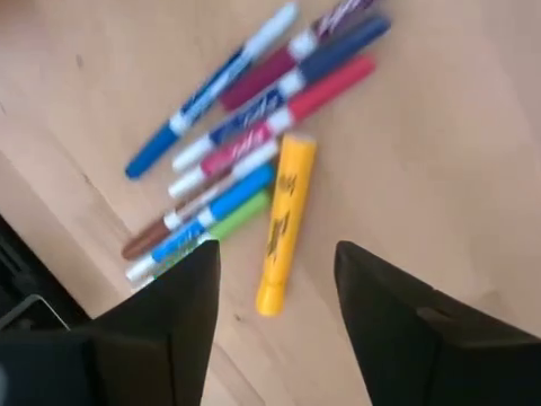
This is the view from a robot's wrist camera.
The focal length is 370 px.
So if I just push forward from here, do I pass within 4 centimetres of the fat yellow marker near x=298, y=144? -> Yep
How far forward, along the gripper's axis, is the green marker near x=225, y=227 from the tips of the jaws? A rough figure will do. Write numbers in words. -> Thirteen centimetres
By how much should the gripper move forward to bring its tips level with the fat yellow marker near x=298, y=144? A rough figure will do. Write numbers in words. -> Eleven centimetres
